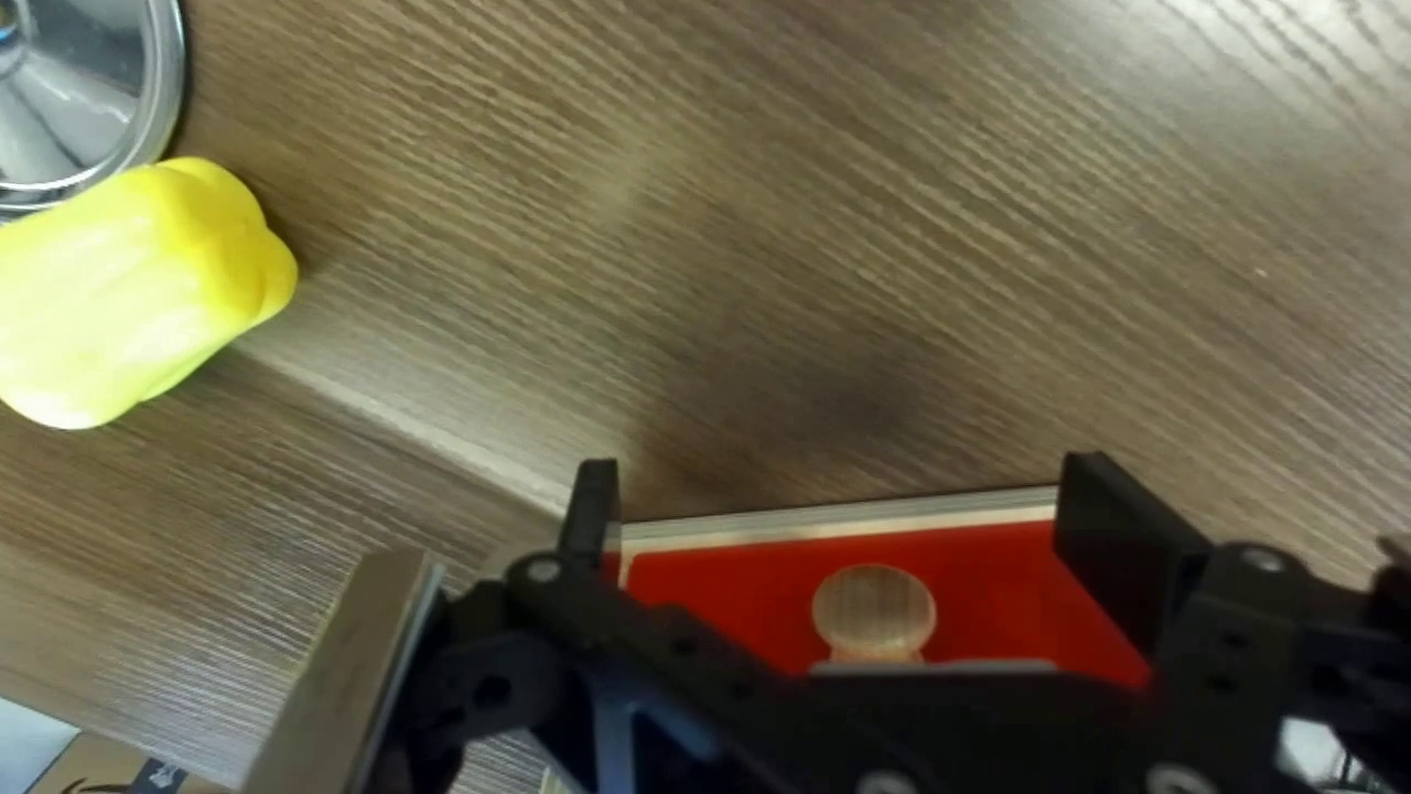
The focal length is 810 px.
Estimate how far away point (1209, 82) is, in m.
0.17
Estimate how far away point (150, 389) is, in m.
0.18
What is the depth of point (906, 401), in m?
0.20
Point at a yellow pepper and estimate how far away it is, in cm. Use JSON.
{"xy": [149, 268], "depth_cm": 16.1}
